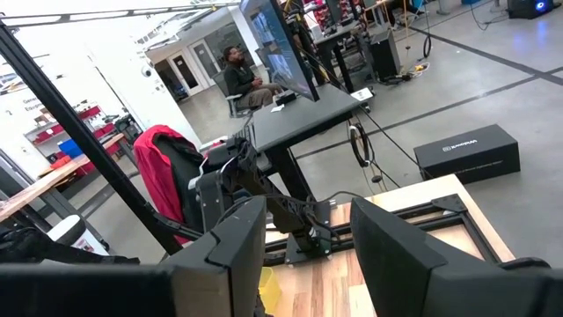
Operator: does pixel (368, 151) exceed 3.3 ft in distance from the camera
Answer yes or no.
Robot: yes
Operator: Calculate the distance from pixel (368, 151) to pixel (29, 157). (in feet)
Robot: 17.0
Operator: 40 ft — is pixel (395, 17) closer than that to the camera? Answer yes or no.
Robot: yes
Operator: Is pixel (212, 251) more distant from the camera than 0.49 ft? Answer yes or no.
Robot: no
